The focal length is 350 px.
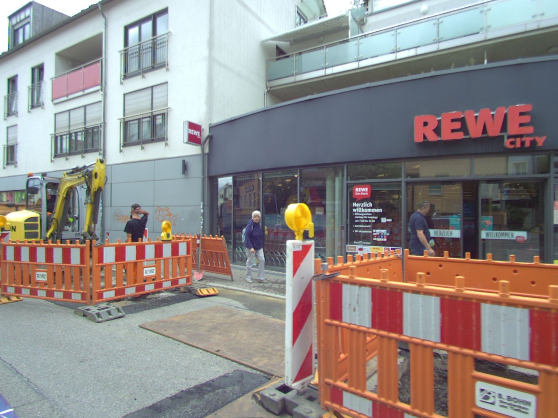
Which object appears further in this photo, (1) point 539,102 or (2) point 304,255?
(2) point 304,255

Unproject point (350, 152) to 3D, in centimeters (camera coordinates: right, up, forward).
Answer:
(166, 128, 829)

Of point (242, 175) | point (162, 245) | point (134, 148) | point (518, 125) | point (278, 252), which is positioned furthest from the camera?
point (134, 148)

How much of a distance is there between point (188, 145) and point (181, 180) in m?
1.24

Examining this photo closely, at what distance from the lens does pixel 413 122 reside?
762 cm

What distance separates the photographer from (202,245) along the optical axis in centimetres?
840

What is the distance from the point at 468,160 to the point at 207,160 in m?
7.61

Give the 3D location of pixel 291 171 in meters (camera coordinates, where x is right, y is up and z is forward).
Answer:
(0.32, 0.97, 9.40)

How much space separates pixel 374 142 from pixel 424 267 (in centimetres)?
284

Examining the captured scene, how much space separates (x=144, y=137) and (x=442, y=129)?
10870mm

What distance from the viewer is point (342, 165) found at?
28.8 feet

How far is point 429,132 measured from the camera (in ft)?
24.4

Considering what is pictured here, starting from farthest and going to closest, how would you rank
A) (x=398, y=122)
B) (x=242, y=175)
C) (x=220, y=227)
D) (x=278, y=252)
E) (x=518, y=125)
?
(x=220, y=227) → (x=278, y=252) → (x=242, y=175) → (x=398, y=122) → (x=518, y=125)

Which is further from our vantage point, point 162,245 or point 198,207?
point 198,207

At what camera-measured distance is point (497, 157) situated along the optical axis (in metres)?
7.65

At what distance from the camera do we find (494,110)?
7078 millimetres

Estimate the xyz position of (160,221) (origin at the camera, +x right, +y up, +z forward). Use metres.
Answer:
(-4.50, -0.45, 12.84)

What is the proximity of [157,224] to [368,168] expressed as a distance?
774 cm

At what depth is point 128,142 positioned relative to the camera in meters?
13.8

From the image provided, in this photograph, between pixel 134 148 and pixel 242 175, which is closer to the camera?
pixel 242 175

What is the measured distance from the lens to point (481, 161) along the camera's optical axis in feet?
25.4

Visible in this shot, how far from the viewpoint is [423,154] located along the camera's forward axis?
7.67m

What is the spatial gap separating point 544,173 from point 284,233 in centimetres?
713
